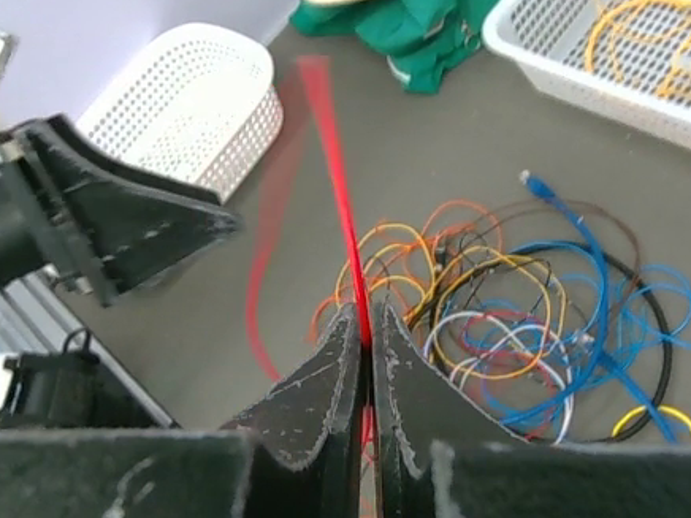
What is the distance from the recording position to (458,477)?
3.3 centimetres

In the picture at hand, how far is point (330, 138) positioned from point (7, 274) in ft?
1.45

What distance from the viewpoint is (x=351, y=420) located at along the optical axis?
0.267 feet

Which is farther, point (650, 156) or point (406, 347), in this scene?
point (650, 156)

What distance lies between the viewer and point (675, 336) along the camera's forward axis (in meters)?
0.51

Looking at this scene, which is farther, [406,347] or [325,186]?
[325,186]

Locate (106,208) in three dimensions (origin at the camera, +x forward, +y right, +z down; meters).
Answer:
(0.325, -0.122, -0.026)

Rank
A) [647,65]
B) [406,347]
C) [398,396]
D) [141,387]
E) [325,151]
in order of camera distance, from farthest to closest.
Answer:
1. [325,151]
2. [141,387]
3. [647,65]
4. [406,347]
5. [398,396]

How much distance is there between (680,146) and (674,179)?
0.04m

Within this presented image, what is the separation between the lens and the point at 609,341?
1.747 ft

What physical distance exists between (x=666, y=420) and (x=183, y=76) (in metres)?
0.73

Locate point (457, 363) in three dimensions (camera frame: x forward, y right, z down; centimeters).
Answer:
(57.4, 10.4, 9.6)

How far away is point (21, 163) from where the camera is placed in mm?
316

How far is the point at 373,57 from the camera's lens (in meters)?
0.80

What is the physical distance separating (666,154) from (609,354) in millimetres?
213

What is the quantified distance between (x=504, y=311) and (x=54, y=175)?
1.331 ft

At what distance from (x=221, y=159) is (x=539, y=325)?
1.297ft

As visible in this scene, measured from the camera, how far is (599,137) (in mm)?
622

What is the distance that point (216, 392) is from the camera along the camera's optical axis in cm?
66.4

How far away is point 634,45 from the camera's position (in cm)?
64.9

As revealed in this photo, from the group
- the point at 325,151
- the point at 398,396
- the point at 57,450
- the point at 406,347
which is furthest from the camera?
the point at 325,151

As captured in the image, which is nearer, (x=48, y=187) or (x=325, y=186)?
(x=48, y=187)

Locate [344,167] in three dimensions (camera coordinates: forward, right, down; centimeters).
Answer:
(73.2, 0.0, -10.9)
